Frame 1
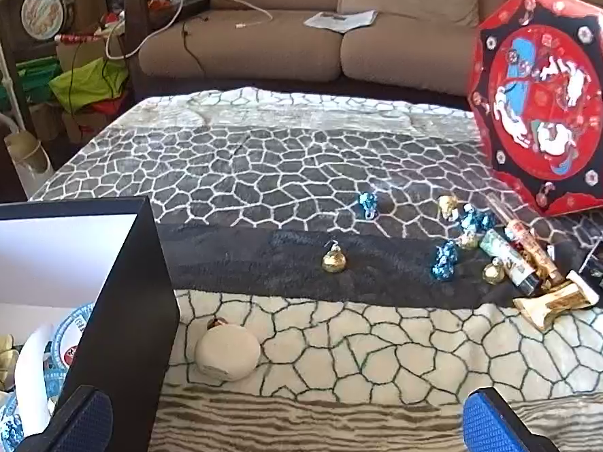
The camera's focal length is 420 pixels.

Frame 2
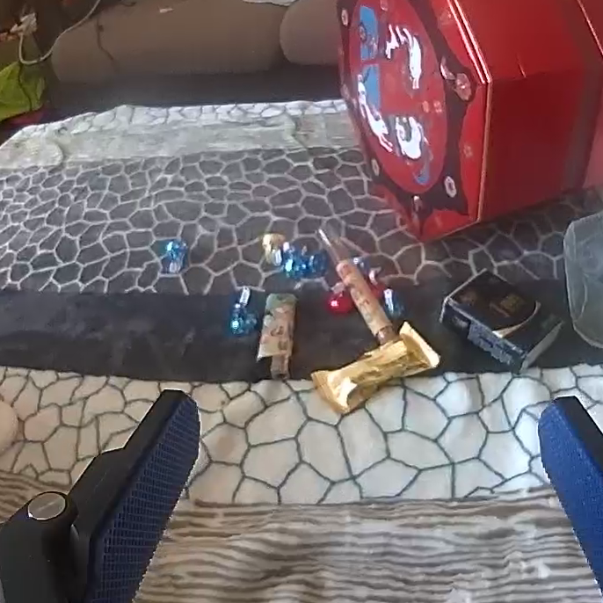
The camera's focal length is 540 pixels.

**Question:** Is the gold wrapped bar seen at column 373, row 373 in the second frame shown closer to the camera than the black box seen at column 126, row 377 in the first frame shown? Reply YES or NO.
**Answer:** NO

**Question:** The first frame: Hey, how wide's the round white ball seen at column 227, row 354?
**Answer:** 0.050 meters

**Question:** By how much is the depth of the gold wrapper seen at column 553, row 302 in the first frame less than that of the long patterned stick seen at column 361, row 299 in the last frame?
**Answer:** 0.083 meters

